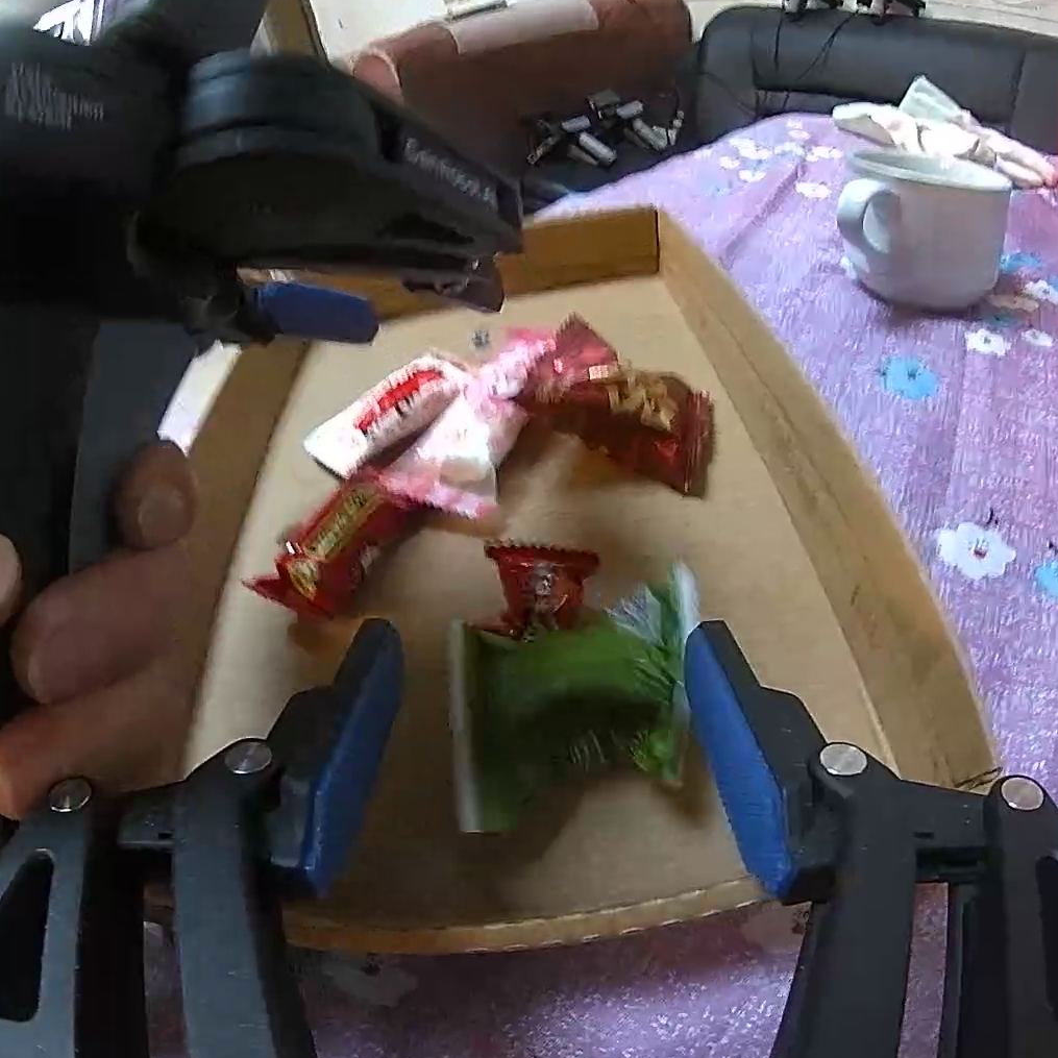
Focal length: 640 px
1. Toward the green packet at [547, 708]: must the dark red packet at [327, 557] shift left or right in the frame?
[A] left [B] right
B
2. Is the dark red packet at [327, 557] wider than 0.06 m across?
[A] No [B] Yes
A
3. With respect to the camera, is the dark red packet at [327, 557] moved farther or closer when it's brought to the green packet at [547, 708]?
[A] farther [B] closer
B
